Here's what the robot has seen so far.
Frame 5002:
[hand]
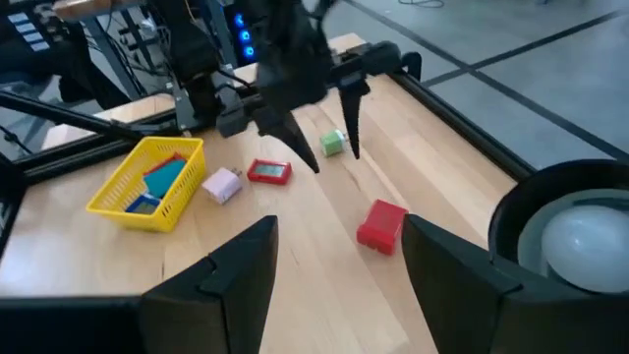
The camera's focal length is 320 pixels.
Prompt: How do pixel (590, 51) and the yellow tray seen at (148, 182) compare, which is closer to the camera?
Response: yellow tray seen at (148, 182)

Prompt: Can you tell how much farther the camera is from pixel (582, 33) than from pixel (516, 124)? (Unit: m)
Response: 0.52

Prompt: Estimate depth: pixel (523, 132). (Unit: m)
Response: 1.66

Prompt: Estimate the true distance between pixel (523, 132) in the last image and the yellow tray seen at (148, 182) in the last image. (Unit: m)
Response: 1.81

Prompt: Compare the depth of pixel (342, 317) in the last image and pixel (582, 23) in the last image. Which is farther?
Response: pixel (582, 23) in the last image

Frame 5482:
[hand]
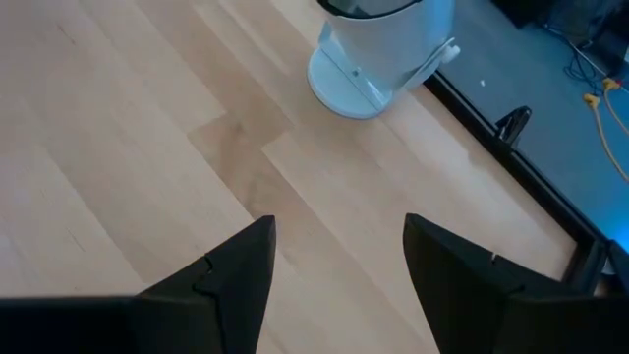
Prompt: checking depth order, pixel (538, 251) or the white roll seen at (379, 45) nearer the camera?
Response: white roll seen at (379, 45)

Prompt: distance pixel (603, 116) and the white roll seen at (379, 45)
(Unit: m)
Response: 2.74

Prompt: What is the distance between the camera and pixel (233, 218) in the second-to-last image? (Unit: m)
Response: 0.46

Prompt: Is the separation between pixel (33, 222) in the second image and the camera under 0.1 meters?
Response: No

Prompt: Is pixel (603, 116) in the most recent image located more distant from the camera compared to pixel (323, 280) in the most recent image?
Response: Yes

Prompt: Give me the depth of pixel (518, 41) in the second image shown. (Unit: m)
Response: 2.24

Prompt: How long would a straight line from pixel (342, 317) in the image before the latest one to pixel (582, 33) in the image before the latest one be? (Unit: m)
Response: 2.90

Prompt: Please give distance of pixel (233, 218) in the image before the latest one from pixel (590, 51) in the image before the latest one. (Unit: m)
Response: 2.68

